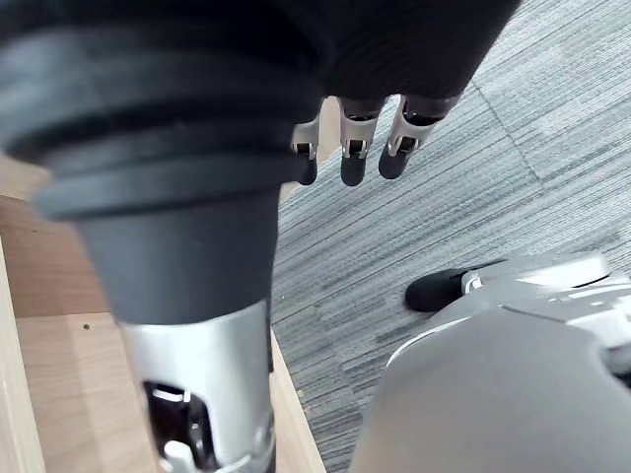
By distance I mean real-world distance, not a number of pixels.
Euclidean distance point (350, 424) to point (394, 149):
58.0 centimetres.
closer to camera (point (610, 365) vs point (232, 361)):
Point (232, 361).
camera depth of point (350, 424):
58.1 centimetres.
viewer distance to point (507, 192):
51.4 centimetres.
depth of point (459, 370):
11.4 centimetres.
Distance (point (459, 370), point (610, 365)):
5.1 centimetres.
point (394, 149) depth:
16.1 centimetres.
